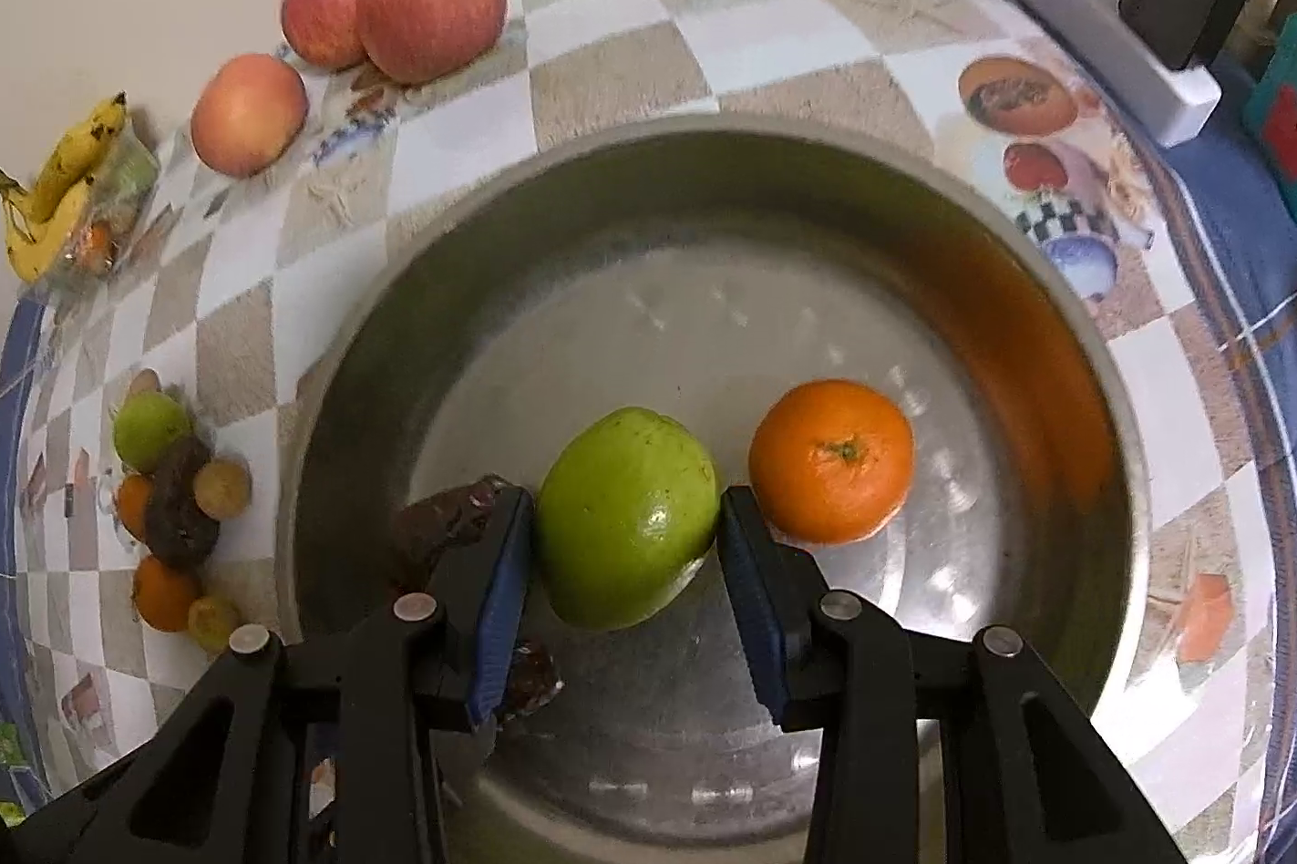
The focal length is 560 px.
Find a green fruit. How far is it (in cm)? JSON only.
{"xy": [630, 495], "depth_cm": 10.5}
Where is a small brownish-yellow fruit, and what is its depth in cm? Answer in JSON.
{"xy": [220, 487], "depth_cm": 16.6}
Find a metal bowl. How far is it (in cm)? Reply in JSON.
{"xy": [685, 269], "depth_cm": 16.2}
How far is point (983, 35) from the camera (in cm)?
15.6
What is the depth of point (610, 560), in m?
0.10
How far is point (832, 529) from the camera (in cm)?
10.8
